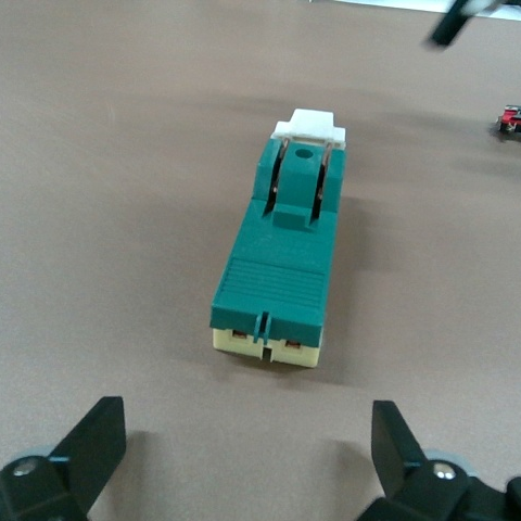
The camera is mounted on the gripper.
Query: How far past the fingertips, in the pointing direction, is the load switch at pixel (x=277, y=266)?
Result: The load switch at pixel (x=277, y=266): 1.6 cm.
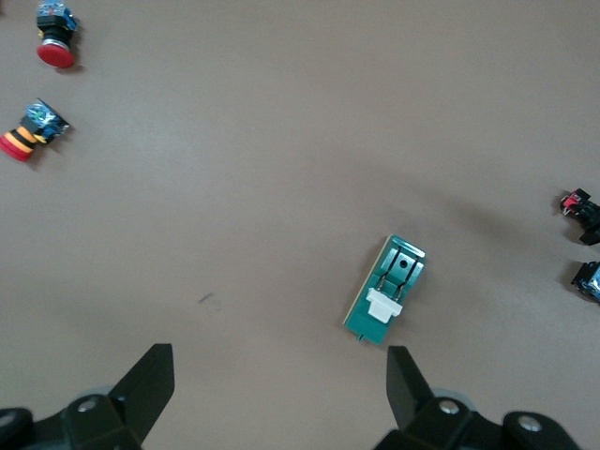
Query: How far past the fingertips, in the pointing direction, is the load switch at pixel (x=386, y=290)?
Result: The load switch at pixel (x=386, y=290): 23.8 cm.
